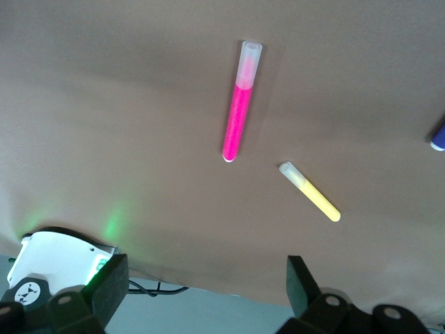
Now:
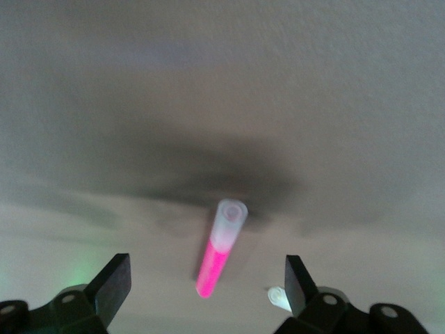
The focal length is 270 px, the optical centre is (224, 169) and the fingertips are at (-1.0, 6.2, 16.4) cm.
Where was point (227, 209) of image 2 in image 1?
[249, 45]
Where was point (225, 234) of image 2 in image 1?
[248, 63]
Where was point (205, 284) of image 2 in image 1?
[231, 137]
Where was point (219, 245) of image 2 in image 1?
[242, 81]
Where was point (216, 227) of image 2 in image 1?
[241, 64]
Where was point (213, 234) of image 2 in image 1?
[238, 74]
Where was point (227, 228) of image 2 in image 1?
[249, 56]
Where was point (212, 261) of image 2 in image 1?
[237, 103]
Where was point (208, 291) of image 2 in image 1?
[234, 149]
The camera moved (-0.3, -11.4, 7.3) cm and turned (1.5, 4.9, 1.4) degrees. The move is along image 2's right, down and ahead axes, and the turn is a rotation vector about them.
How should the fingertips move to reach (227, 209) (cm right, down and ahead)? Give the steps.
In image 1: (249, 45)
Lens distortion: small
Without the rotation = (249, 45) rotated by (-1.5, -4.9, -1.4) degrees = (223, 54)
Shift in y = 54 - 209 = -155 px
Pixels from centre = 54 - 169 = -115 px
Depth = (focal length * move down - pixels from centre * move ahead) / shift = (270 * (-11.4) - (-115) * 7.3) / (-155) = (-3078 - (-839.5)) / (-155) = -2238.5 / (-155) = 14.4 cm
Right of the camera = (x - centre x) * depth / focal length = (227 - 224) * 14.4 / 270 = 0.2 cm
Down from the camera = (y - centre y) * depth / focal length = (209 - 169) * 14.4 / 270 = 2.1 cm
Offset = (right, down, depth) - fingertips = (0.2, 2.1, 14.4) - (-1.0, 6.2, 16.4) = (1.2, -4.1, -2.0) cm
Would the fingertips close on that exact spot? no
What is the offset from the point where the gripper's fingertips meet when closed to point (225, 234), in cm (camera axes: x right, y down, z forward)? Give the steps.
In image 1: (248, 63)
Lens distortion: small
Without the rotation = (248, 63) rotated by (-1.5, -4.9, -1.4) degrees = (222, 71)
Shift in y = 71 - 234 = -163 px
Pixels from centre = 71 - 169 = -98 px
Depth = (focal length * move down - pixels from centre * move ahead) / shift = (270 * (-11.4) - (-98) * 7.3) / (-163) = (-3078 - (-715.4)) / (-163) = -2362.6 / (-163) = 14.5 cm
Right of the camera = (x - centre x) * depth / focal length = (225 - 224) * 14.5 / 270 = 0.1 cm
Down from the camera = (y - centre y) * depth / focal length = (234 - 169) * 14.5 / 270 = 3.5 cm
Offset = (right, down, depth) - fingertips = (0.1, 3.5, 14.5) - (-1.0, 6.2, 16.4) = (1.1, -2.7, -1.9) cm
Would the fingertips close on that exact spot? no
